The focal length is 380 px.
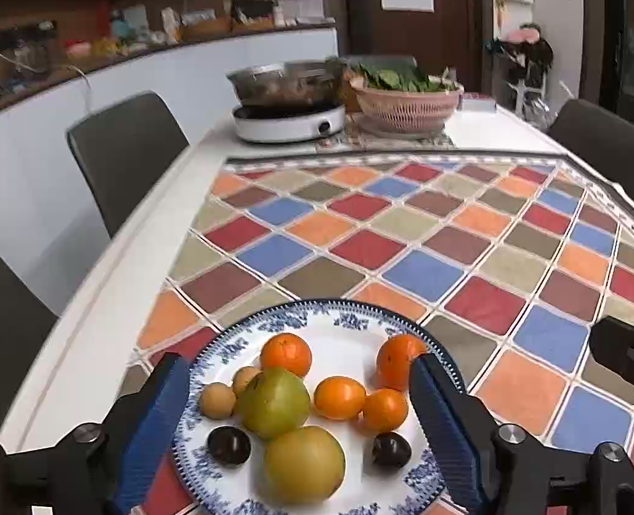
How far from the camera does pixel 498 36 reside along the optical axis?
1.818 metres

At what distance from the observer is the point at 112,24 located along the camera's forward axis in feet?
5.493

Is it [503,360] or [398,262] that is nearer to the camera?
[503,360]

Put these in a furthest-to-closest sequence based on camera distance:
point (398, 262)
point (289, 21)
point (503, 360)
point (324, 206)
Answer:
1. point (289, 21)
2. point (324, 206)
3. point (398, 262)
4. point (503, 360)

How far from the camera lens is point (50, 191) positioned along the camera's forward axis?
886 mm

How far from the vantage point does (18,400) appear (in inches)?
10.20

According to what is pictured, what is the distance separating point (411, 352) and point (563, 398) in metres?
0.142

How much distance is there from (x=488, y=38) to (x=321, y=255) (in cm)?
218.5

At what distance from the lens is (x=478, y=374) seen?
10.96 inches

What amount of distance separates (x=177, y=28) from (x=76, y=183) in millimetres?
1160

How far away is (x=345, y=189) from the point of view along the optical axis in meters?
0.563

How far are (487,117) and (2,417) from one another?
4.369 ft

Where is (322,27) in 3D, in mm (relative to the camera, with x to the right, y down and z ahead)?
(40, -1150, 1648)

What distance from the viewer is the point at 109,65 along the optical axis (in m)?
1.154

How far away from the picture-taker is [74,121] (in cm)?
97.3

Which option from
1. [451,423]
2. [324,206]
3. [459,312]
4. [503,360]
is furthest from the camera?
[324,206]

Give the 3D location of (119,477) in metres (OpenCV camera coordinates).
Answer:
(-0.042, 0.047, 0.063)

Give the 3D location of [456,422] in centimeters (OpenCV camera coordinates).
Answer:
(3.5, 4.1, 8.4)

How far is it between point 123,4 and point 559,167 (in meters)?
2.307

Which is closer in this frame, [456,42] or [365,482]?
[365,482]

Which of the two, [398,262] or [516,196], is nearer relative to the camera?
[398,262]

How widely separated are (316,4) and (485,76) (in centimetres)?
109.6

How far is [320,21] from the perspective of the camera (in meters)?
1.750
